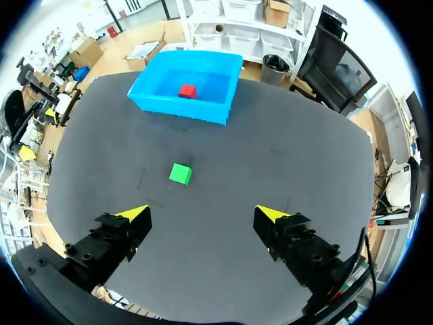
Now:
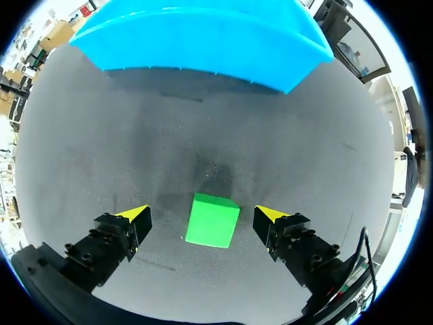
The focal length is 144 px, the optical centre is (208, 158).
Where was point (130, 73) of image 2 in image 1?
[159, 116]
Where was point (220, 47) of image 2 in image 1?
[192, 110]
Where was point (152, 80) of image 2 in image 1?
[168, 121]
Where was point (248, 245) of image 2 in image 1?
[200, 193]
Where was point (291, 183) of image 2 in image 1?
[222, 166]
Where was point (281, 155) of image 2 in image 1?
[217, 154]
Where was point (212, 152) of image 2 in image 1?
[188, 151]
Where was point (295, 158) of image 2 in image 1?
[225, 155]
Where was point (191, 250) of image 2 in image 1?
[175, 192]
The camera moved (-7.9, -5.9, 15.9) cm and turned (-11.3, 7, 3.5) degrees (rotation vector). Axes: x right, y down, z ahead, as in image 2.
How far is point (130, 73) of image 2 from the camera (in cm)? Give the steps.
Same point in image 1: (159, 116)
Lens distortion: too large to triangulate
Depth by eye ≈ 11.2 cm
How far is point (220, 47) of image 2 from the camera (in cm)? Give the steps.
Same point in image 1: (192, 110)
Lens distortion: too large to triangulate
Depth by eye ≈ 8.1 cm
